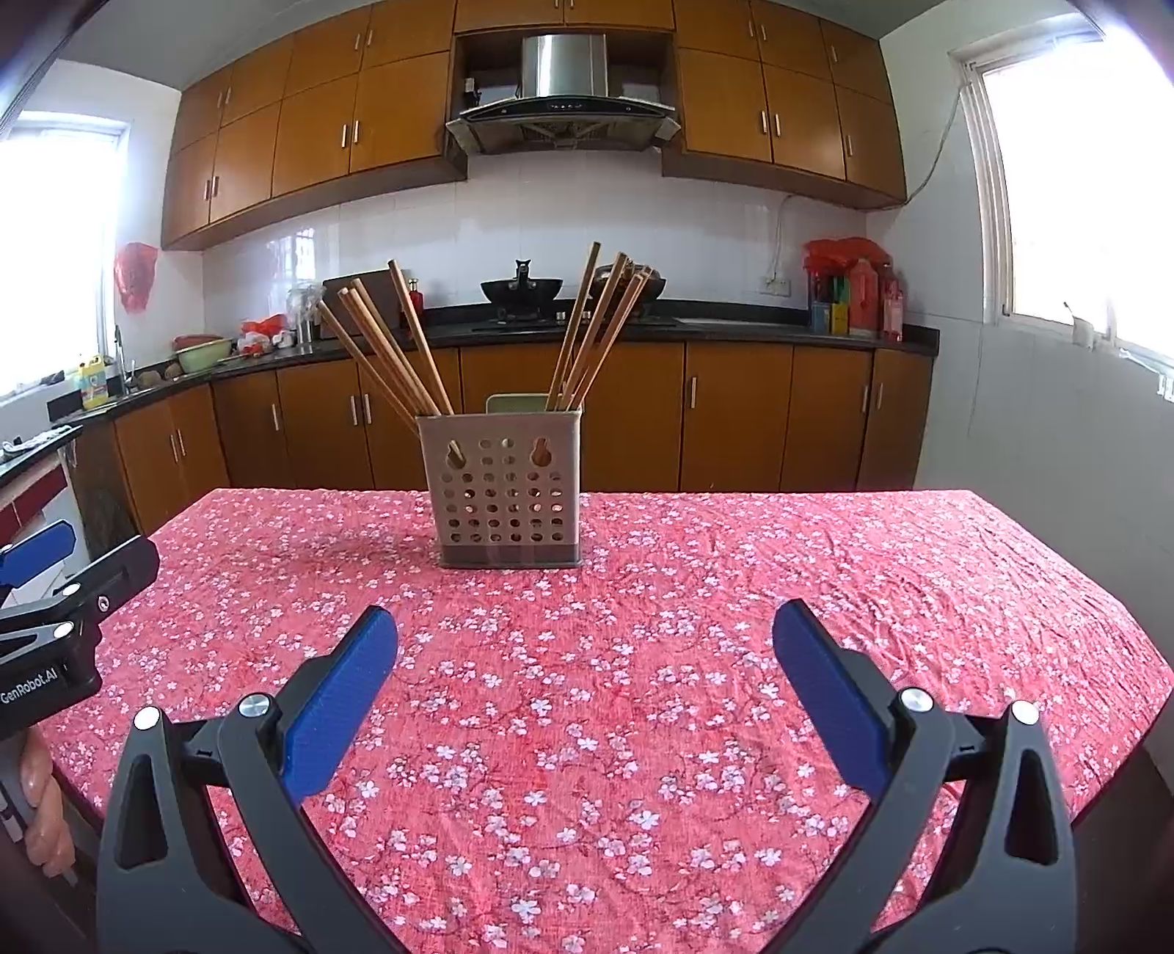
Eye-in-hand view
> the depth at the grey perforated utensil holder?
roughly 14.7 in
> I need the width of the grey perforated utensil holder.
roughly 4.9 in
